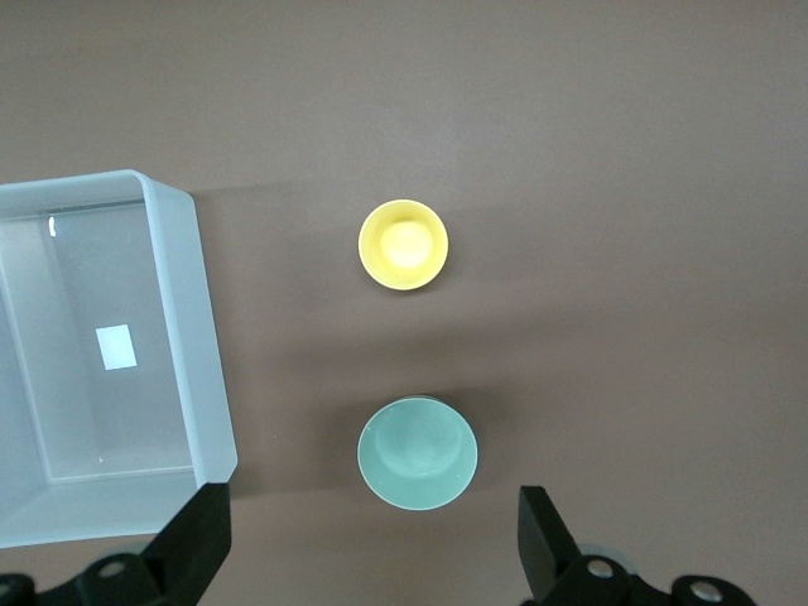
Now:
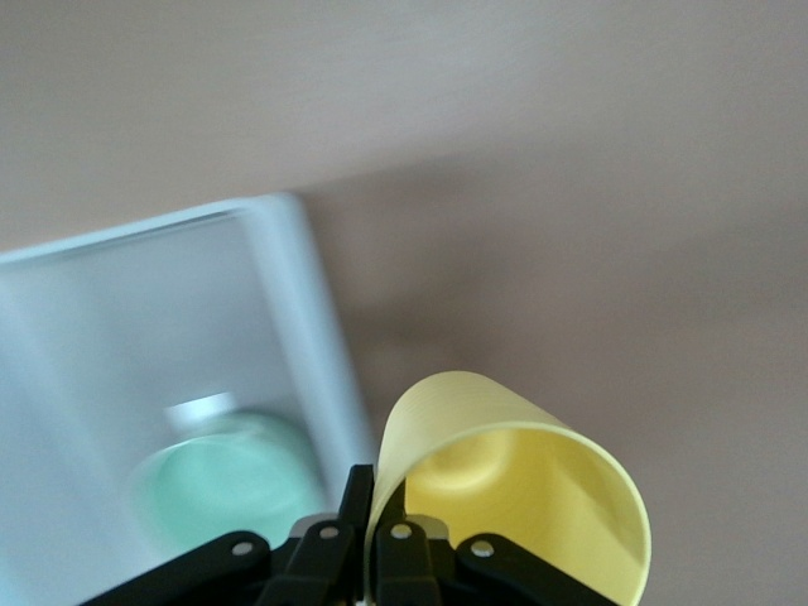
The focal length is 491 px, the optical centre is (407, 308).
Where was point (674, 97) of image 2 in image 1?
[428, 153]
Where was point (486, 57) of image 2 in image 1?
[315, 120]
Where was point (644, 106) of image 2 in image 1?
[410, 157]
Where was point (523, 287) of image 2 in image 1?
[337, 264]
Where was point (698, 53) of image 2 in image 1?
[441, 130]
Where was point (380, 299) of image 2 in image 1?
[244, 263]
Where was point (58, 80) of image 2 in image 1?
[71, 109]
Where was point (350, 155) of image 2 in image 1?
[232, 169]
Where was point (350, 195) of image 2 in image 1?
[230, 192]
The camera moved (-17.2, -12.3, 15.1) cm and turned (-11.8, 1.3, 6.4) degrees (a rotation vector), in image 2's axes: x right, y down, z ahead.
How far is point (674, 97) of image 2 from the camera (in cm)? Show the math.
Match in image 1: (428, 153)
Lens distortion: small
With the camera's turn undone = (428, 153) rotated by (11.8, -1.3, -6.4) degrees = (393, 32)
Disparity in x = 393 − 674 = -281 px
Pixels from centre = 393 − 407 = -14 px
Depth = (focal length × move right − pixels from centre × move ahead) / disparity = (491 × (-17.2) − (-14) × 15.1) / (-281) = (-8445.2 − (-211.4)) / (-281) = -8233.8 / (-281) = 29.3 cm
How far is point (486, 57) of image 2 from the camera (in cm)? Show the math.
Match in image 1: (315, 120)
Lens distortion: small
With the camera's turn undone = (315, 120) rotated by (11.8, -1.3, -6.4) degrees = (264, 5)
Disparity in x = 264 − 486 = -222 px
Pixels from centre = 264 − 407 = -143 px
Depth = (focal length × move right − pixels from centre × move ahead) / disparity = (491 × (-17.2) − (-143) × 15.1) / (-222) = (-8445.2 − (-2159.3)) / (-222) = -6285.9 / (-222) = 28.3 cm
